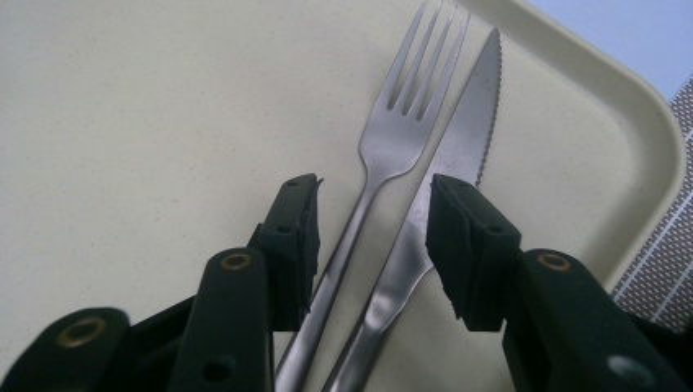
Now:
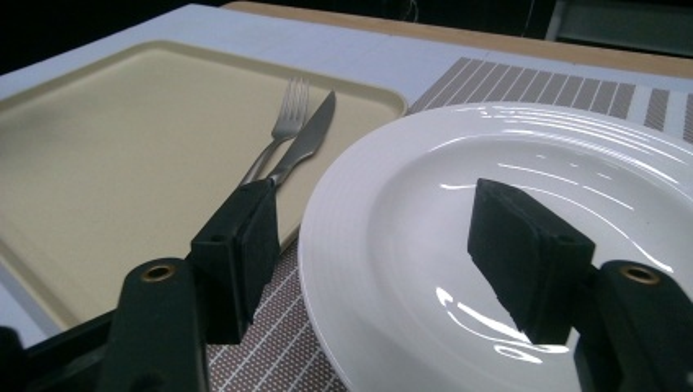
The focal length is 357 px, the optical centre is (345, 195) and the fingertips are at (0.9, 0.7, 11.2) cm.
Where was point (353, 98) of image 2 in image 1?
[539, 66]
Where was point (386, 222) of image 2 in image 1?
out of view
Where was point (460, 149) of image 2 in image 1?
out of view
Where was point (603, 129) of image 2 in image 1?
out of view
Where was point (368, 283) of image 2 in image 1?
out of view
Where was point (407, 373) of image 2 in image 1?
out of view
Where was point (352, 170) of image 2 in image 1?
out of view
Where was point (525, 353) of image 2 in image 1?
out of view
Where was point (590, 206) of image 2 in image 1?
out of view
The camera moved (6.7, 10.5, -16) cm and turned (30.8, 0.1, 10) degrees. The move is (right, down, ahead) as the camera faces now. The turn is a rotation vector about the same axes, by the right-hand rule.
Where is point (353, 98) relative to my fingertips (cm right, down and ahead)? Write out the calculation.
Same point in image 1: (539, 66)
Lens distortion: small
With the camera's turn undone = (539, 66) rotated by (-30.8, -0.1, -10) degrees = (518, 233)
Shift in x = 518 − 353 = 165 px
Pixels from centre = 518 − 345 = 173 px
Depth = (focal length × move right − pixels from centre × move ahead) ÷ shift = (357 × 6.7 − 173 × (-16)) ÷ 165 = (2391.9 − (-2768)) ÷ 165 = 5159.9 ÷ 165 = 31.3 cm
Right of the camera = (x − centre x) × depth ÷ focal length = (353 − 345) × 31.3 ÷ 357 = 0.7 cm
Down from the camera = (y − centre y) × depth ÷ focal length = (98 − 195) × 31.3 ÷ 357 = -8.5 cm
Offset = (right, down, depth) − fingertips = (0.7, -8.5, 31.3) − (0.9, 0.7, 11.2) = (-0.2, -9.2, 20.1) cm
Between the fingers? no
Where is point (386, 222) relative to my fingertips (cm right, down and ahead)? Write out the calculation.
Same point in image 1: out of view, so can't triangulate
Depth ≈ 18.7 cm
Right of the camera = (x − centre x) × depth ÷ focal length = (386 − 345) × 18.7 ÷ 357 = 2.1 cm
Down from the camera = (y − centre y) × depth ÷ focal length = (222 − 195) × 18.7 ÷ 357 = 1.4 cm
Offset = (right, down, depth) − fingertips = (2.1, 1.4, 18.7) − (0.9, 0.7, 11.2) = (1.2, 0.7, 7.5) cm
Between the fingers? no
